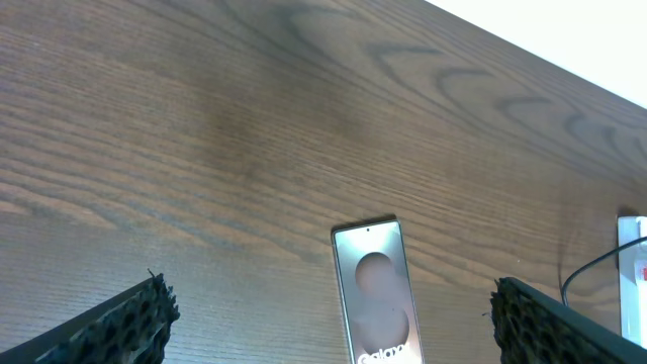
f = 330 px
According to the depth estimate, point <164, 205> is 0.28 meters from the camera.
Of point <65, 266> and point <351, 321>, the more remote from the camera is point <351, 321>.
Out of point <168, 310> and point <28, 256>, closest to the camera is point <168, 310>.
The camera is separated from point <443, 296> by 0.37 meters.
